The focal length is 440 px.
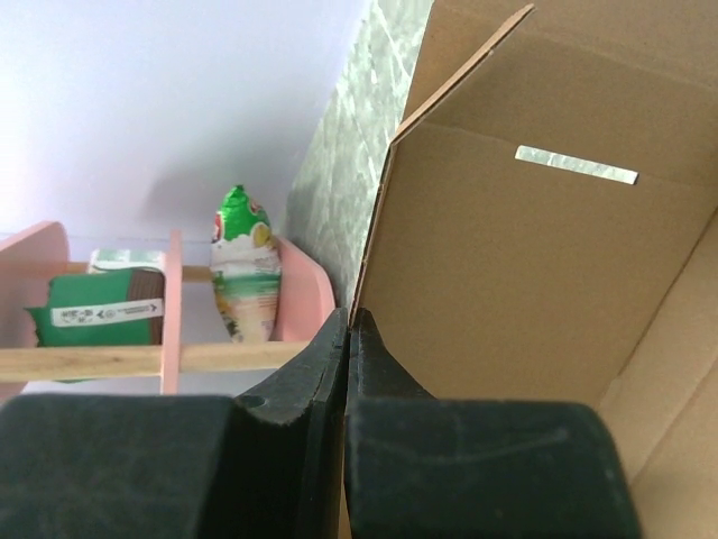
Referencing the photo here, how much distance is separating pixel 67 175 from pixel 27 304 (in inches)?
11.11

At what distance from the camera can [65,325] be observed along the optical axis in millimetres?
439

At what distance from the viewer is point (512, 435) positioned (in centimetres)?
3.2

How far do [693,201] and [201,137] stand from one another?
645mm

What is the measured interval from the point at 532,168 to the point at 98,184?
2.502 feet

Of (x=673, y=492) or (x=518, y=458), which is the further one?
(x=673, y=492)

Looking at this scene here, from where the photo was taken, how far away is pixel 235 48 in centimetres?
53.6

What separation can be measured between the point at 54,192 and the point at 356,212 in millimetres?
549

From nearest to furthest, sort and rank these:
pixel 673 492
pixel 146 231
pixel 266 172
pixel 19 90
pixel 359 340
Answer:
pixel 359 340 → pixel 673 492 → pixel 19 90 → pixel 266 172 → pixel 146 231

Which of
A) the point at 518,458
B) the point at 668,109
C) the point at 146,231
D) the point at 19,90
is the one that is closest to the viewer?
the point at 518,458

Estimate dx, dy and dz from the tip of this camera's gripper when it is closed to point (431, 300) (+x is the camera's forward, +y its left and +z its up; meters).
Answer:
(0.013, -0.029, 0.006)

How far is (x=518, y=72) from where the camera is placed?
0.420 ft

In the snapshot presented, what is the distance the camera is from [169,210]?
0.816 meters

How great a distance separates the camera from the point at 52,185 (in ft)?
2.304

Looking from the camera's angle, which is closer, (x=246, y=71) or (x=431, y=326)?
(x=431, y=326)

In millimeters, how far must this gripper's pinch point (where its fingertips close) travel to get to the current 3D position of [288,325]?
513

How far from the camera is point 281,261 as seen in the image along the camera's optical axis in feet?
2.295

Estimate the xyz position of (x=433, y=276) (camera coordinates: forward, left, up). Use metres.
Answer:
(0.159, -0.024, -0.003)

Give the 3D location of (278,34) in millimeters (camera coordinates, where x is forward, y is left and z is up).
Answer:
(527, 107, 280)

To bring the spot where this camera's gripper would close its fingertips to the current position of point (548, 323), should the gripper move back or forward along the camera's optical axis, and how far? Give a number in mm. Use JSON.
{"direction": "forward", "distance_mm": 34}

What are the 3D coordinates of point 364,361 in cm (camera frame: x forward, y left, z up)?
(9.8, 0.1, -2.1)

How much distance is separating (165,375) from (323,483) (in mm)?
428

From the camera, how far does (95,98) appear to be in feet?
1.862

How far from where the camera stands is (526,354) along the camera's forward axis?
188 millimetres

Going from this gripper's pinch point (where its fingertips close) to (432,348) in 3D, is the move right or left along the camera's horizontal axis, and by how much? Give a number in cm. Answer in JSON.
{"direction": "right", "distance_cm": 3.0}

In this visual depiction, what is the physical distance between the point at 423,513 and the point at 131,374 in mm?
472

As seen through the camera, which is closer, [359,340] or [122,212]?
[359,340]
